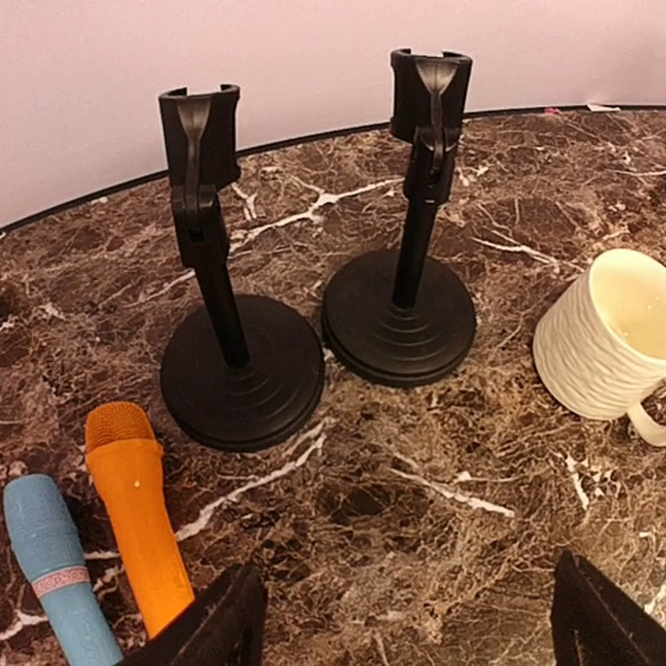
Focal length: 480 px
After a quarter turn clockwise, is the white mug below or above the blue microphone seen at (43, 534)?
Below.
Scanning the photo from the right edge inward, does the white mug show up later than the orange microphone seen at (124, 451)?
No.
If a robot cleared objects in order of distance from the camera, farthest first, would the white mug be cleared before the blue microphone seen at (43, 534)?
Yes.
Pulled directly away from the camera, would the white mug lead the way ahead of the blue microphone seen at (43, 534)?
Yes.
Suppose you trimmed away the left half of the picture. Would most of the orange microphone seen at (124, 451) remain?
No.
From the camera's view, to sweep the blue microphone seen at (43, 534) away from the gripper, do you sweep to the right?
No.
